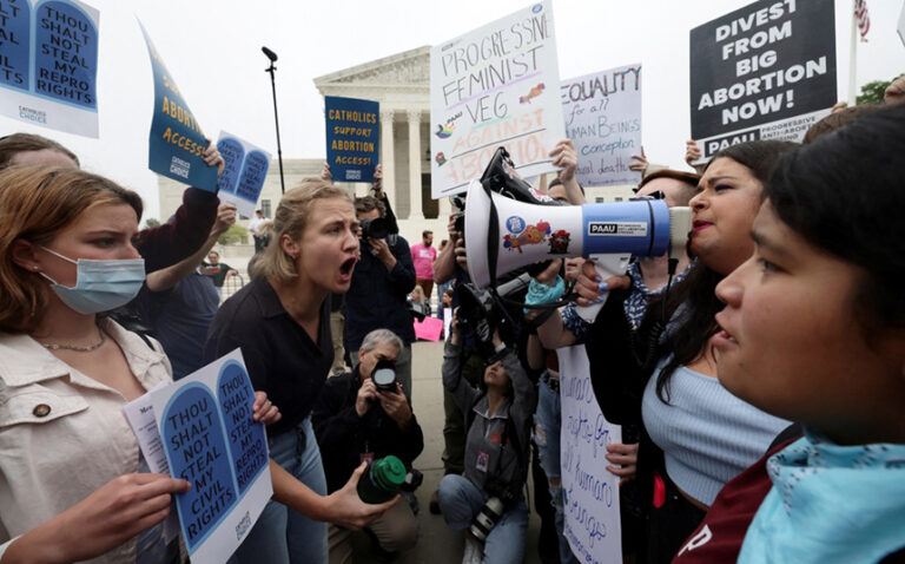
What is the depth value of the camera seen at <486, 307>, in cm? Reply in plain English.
The camera seen at <486, 307> is at a depth of 121.7 centimetres.
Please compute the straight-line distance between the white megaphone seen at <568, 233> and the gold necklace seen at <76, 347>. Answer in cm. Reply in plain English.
The distance from the white megaphone seen at <568, 233> to the gold necklace seen at <76, 347> is 75.6 centimetres.
